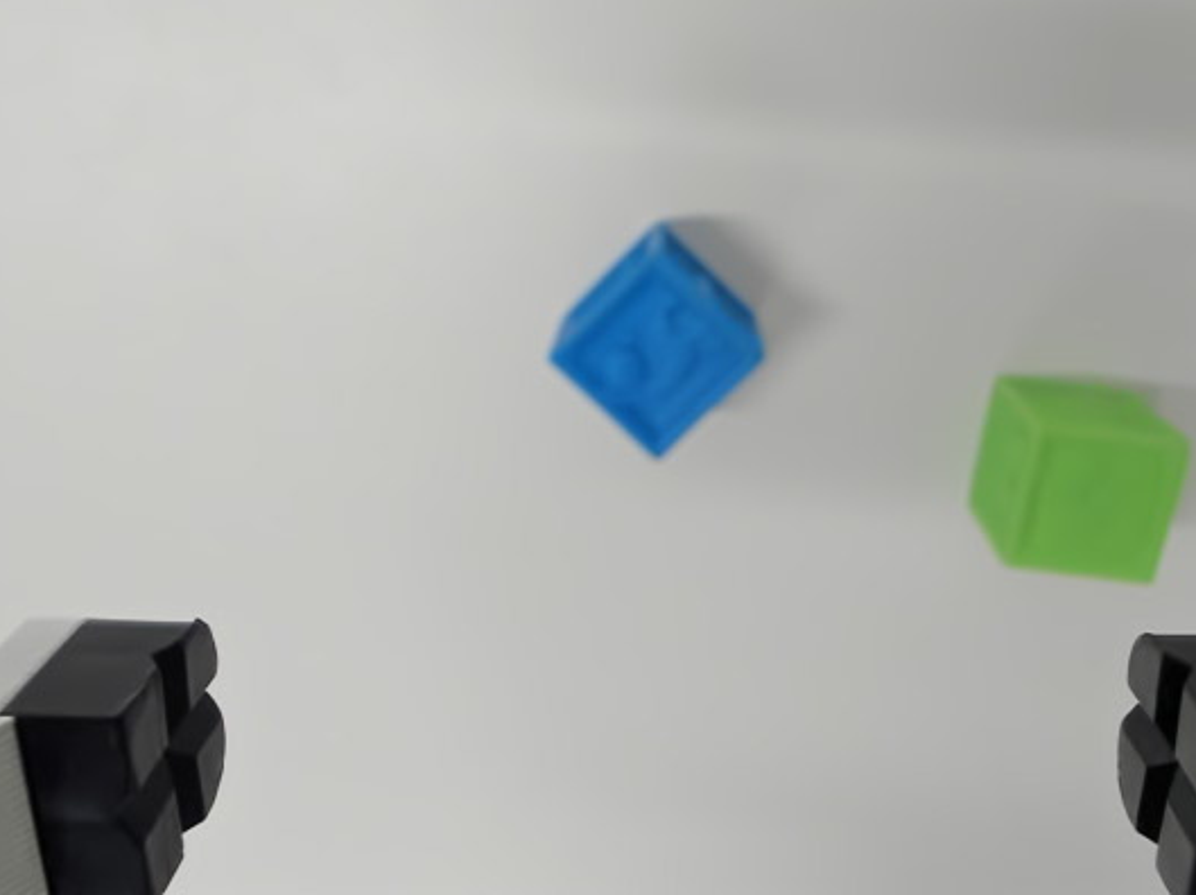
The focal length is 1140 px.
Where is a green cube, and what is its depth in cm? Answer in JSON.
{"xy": [1075, 480], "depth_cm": 40.1}
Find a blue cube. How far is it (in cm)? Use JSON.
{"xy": [659, 340], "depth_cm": 39.0}
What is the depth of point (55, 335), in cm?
43.5
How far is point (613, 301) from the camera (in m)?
0.384
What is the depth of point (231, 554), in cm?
46.1
